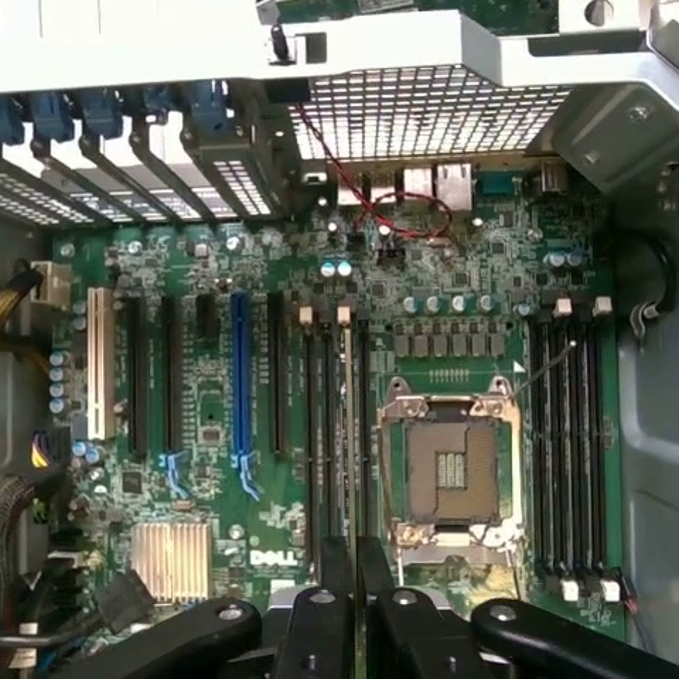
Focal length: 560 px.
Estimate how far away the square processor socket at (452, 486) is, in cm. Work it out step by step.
Real size ≈ 5.5 cm
Opposite edges: (451, 424), (453, 524)
Size in pixels = √((453 − 451)² + (524 − 424)²) = 100 px
Distance from the camera = focal length × real size ÷ size in pixels = 560 × 5.5 ÷ 100 = 30.8 cm
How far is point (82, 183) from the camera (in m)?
0.252
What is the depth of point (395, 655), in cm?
8.7
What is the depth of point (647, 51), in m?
0.175
